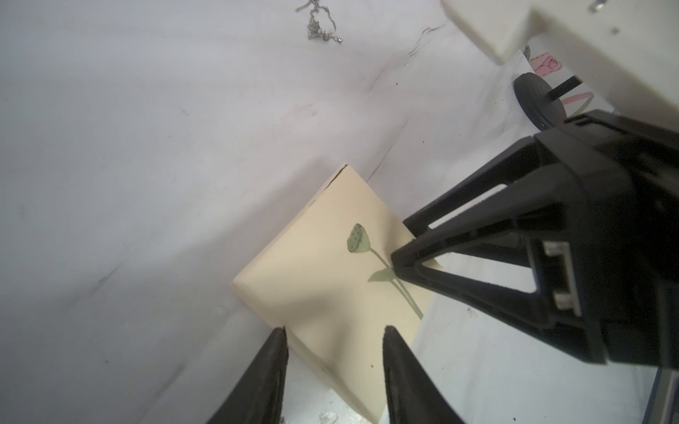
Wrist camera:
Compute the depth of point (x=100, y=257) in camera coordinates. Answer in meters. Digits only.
0.110
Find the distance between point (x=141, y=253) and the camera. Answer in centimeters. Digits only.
11.7
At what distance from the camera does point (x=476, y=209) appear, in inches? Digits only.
3.8
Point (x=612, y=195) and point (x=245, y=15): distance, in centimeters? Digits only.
25.2
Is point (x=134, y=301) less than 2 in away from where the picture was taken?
No.
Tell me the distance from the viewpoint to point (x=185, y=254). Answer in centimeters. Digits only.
12.5
